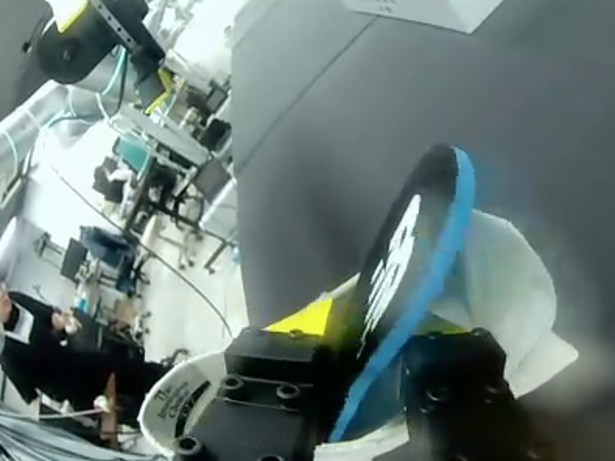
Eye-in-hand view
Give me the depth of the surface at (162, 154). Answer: Estimated at 2.144m.
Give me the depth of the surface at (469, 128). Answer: Estimated at 0.236m.
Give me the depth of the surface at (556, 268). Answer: Estimated at 0.151m.
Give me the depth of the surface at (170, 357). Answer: Estimated at 2.432m.
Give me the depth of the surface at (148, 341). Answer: Estimated at 3.191m.
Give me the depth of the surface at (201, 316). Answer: Estimated at 2.337m.
